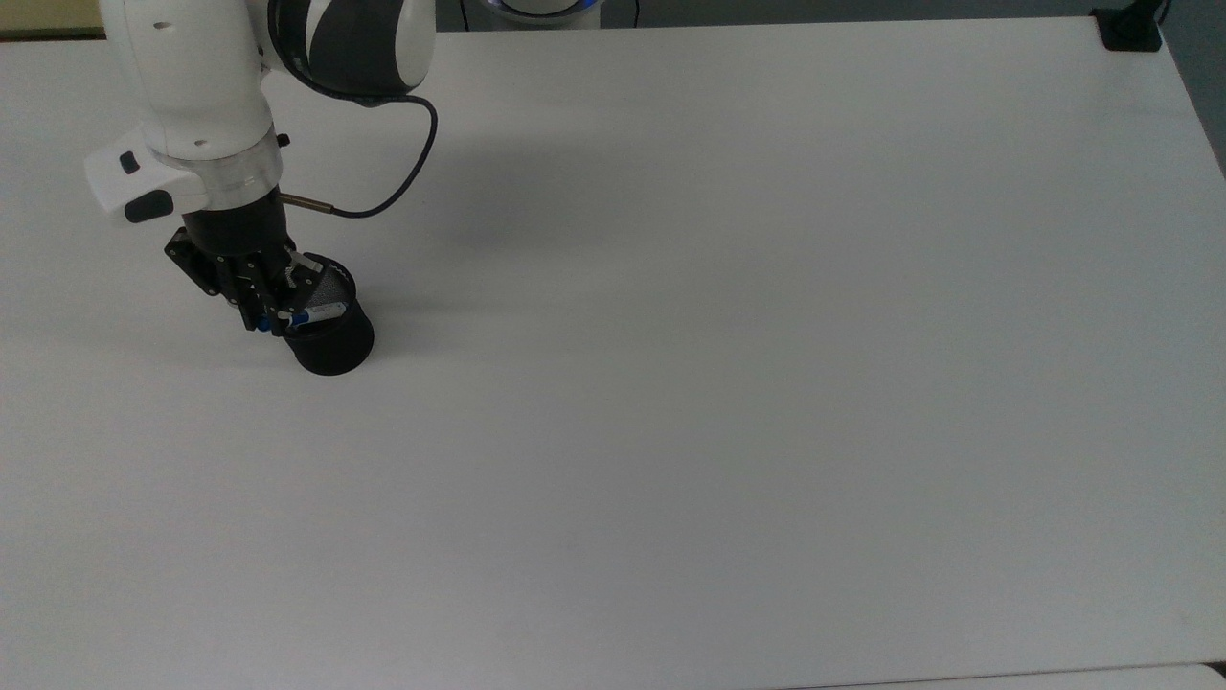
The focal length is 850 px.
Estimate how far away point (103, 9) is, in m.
0.51
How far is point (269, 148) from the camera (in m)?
0.61
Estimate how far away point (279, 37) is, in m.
0.58
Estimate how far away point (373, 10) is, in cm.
56.1
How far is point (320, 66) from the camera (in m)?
0.59
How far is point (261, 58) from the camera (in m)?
0.61
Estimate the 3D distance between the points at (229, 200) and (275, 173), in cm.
4.0
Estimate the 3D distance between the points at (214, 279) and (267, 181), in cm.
16.0
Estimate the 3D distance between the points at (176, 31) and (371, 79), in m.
0.12
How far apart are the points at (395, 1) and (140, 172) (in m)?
0.21
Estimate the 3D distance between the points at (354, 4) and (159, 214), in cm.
20.3
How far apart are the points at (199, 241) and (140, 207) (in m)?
0.07
